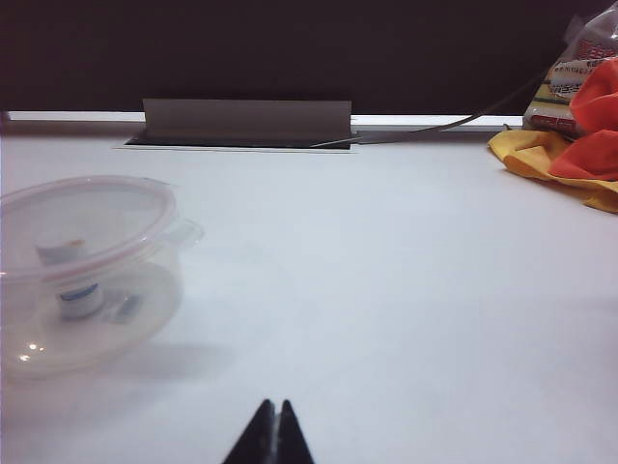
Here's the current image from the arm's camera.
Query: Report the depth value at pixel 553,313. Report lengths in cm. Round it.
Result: About 35 cm.
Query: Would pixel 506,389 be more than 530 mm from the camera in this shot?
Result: No.
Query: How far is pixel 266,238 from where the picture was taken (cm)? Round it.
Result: About 46 cm.
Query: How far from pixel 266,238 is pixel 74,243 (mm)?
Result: About 188 mm.
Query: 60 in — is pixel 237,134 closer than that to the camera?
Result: Yes.
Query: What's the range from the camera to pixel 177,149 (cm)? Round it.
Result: About 72 cm.
